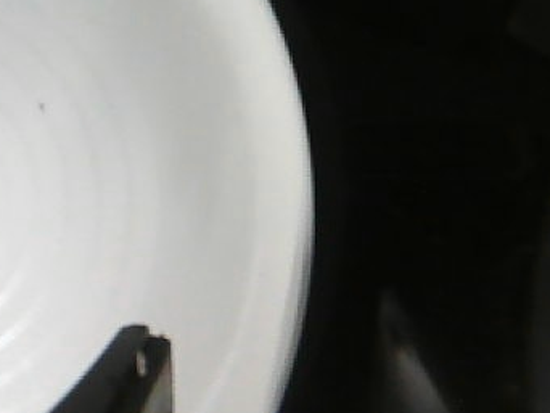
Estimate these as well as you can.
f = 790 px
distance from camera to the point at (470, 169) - 0.16 meters
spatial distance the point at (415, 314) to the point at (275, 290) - 0.03 meters
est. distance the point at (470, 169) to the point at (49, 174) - 0.09 meters
